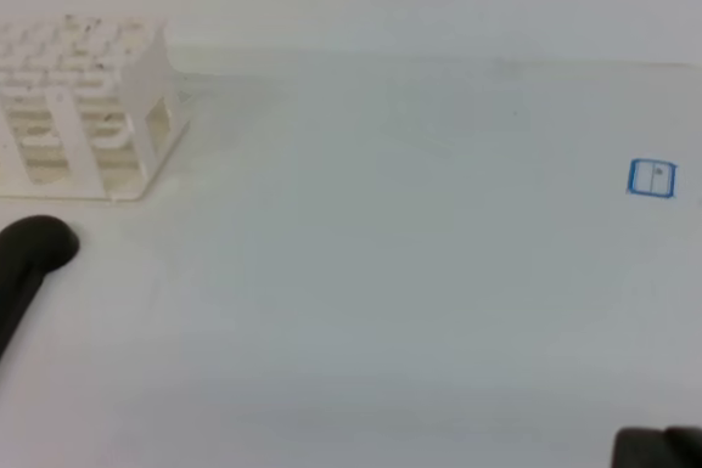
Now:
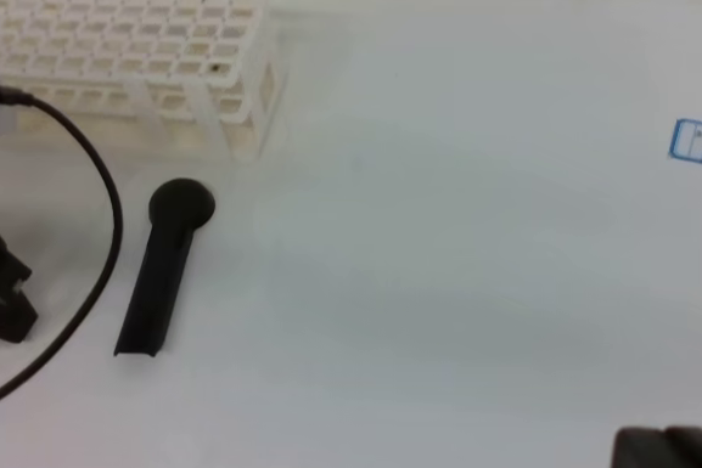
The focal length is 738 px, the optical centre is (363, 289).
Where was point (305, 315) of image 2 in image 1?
[183, 364]
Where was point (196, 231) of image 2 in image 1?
[48, 275]
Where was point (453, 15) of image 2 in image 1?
[376, 75]
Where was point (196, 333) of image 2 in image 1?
[26, 390]
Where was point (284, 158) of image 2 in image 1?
[174, 198]
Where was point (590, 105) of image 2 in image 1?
[533, 148]
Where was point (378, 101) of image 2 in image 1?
[292, 146]
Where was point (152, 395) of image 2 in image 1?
out of view
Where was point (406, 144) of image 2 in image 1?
[324, 184]
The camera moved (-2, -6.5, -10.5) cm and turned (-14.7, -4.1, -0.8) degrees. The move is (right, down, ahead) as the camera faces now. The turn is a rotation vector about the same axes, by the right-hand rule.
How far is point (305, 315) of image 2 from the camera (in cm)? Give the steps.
Match in image 1: (183, 364)
Lens distortion: small
Corrected for the turn = (183, 364) rotated by (14.7, 4.1, 0.8) degrees = (238, 172)
Parallax in y = 172 − 315 = -143 px
Pixels from centre = 172 − 289 = -117 px
Depth = (focal length × move down − pixels from centre × move ahead) / parallax = (738 × (-6.5) − (-117) × (-10.5)) / (-143) = (-4797 − 1228.5) / (-143) = -6025.5 / (-143) = 42.1 cm
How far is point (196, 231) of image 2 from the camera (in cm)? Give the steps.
Match in image 1: (48, 275)
Lens distortion: small
Corrected for the turn = (48, 275) rotated by (14.7, 4.1, 0.8) degrees = (100, 79)
Parallax in y = 79 − 231 = -152 px
Pixels from centre = 79 − 289 = -210 px
Depth = (focal length × move down − pixels from centre × move ahead) / parallax = (738 × (-6.5) − (-210) × (-10.5)) / (-152) = (-4797 − 2205) / (-152) = -7002 / (-152) = 46.1 cm
